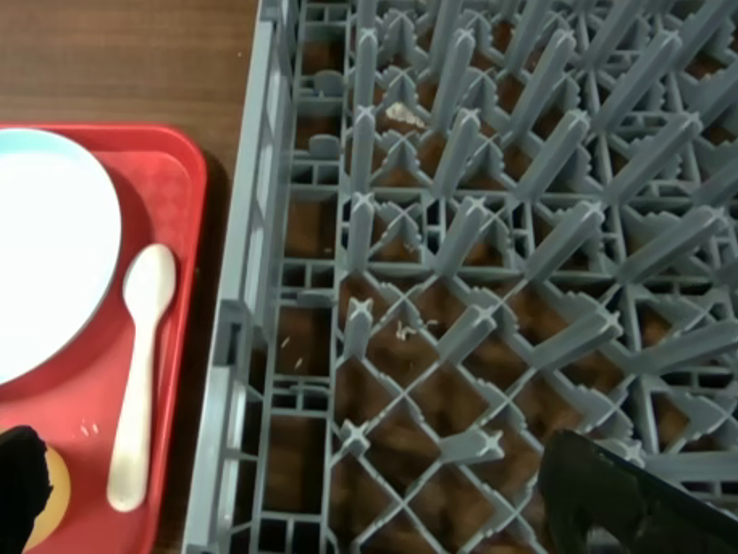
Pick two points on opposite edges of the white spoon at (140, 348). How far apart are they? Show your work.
Real span ≈ 15.5 cm
Edges: (118, 509), (155, 244)
Span in the image = √((155 − 118)² + (509 − 244)²) = 268 px
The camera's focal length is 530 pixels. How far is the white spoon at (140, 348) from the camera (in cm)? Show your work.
Distance = focal length × real span / span in the image = 530 × 15.5 / 268 = 30.7 cm
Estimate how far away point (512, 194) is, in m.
0.326
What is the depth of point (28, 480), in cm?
8.9
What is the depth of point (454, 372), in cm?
29.9
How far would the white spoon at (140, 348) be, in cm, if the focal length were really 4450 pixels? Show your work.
Distance = focal length × real span / span in the image = 4450 × 15.5 / 268 = 257.4 cm
